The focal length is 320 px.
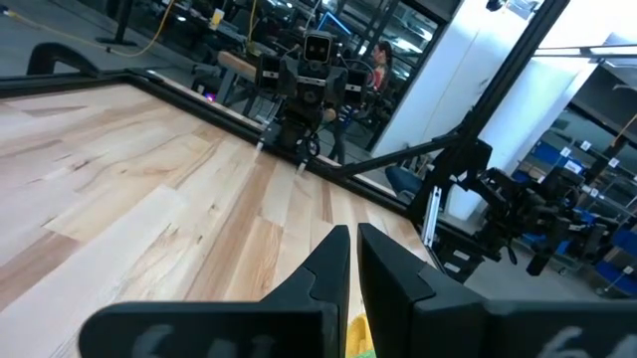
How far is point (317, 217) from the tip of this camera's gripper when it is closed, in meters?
0.462

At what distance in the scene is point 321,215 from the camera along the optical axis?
58.3 cm

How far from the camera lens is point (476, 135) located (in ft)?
2.459

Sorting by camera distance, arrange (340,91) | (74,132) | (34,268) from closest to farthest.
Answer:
1. (34,268)
2. (74,132)
3. (340,91)

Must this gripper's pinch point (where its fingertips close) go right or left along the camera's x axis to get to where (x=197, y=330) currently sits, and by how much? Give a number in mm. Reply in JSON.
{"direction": "left", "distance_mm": 24}

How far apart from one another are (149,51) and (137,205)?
4407 mm

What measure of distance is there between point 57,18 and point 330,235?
190.29 inches

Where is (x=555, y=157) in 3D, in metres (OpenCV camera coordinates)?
(3.090, -0.331, 4.204)

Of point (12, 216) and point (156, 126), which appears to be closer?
point (12, 216)

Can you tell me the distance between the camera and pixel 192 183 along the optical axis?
1.511 ft

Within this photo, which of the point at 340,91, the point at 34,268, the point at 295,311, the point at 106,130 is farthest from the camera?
the point at 340,91

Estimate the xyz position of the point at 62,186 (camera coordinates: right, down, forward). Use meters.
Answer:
(-0.266, 0.004, 0.327)

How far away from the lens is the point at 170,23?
4076 millimetres

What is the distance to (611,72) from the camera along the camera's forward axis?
3.896m

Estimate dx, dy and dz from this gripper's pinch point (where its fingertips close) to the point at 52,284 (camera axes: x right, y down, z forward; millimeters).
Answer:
(-210, 57, 127)

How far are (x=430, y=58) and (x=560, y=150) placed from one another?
83.03 inches

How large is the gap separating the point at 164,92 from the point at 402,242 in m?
0.606

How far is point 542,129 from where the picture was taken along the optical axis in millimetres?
3693

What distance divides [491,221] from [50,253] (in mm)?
917

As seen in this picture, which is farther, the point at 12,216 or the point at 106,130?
the point at 106,130

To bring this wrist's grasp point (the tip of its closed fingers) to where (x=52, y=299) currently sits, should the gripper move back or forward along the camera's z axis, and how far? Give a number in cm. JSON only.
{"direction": "forward", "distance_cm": 11.8}

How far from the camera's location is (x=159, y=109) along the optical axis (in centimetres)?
63.8

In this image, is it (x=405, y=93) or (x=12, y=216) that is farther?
(x=405, y=93)

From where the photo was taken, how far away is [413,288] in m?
0.062

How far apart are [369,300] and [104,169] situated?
0.409 meters

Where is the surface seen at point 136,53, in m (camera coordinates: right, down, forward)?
(-2.131, -1.498, 3.689)

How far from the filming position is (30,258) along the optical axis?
24.6 centimetres
